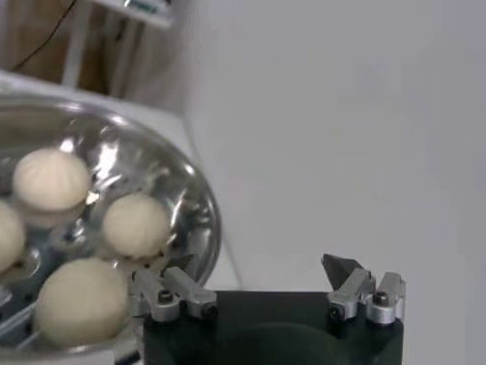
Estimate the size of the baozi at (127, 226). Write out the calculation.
True size ≈ 7.3 cm
Endpoints: (102, 226), (170, 226)
Apparent size = 170 − 102 = 68 px
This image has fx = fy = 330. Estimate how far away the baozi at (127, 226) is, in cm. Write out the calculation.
Depth = focal length × true size ÷ apparent size = 330 × 7.3 ÷ 68 = 35.4 cm
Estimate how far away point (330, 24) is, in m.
0.495
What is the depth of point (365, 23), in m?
0.439
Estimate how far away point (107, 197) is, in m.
0.403
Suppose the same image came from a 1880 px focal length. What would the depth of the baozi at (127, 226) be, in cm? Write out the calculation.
Depth = focal length × true size ÷ apparent size = 1880 × 7.3 ÷ 68 = 201.8 cm
